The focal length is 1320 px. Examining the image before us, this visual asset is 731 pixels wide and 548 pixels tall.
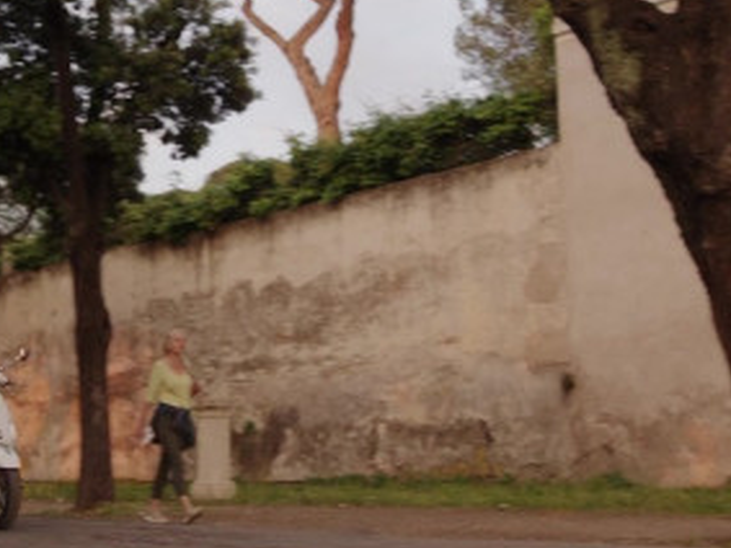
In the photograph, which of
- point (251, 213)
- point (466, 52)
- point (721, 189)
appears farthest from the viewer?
point (466, 52)

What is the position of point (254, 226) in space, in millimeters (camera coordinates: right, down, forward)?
(-1695, -730, 20040)

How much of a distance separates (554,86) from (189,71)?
16.2 ft

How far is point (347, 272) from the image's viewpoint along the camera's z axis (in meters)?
18.7

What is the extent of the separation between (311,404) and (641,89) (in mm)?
11077

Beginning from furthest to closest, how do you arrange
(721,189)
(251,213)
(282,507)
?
(251,213), (282,507), (721,189)

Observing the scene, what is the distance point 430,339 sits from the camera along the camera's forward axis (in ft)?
57.7

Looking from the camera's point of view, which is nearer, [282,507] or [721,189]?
[721,189]

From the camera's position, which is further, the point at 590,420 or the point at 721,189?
the point at 590,420

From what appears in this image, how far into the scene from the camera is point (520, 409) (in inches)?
658

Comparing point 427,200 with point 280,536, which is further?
point 427,200

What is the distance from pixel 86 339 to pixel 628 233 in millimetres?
6591

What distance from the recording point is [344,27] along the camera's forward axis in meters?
27.9

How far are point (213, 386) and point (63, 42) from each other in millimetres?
6526

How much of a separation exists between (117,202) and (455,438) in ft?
23.2

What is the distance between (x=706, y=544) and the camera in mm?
8317

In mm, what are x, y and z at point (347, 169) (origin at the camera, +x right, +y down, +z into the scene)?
(-268, -1505, 18955)

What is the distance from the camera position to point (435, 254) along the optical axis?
1765 cm

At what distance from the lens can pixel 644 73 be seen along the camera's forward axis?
8.49 metres

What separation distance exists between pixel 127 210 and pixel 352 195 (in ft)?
15.8

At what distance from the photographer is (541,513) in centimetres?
1220

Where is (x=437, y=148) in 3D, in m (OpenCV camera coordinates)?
(0.98, -1.73, 18.20)

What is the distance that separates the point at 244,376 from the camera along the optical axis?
65.2 ft
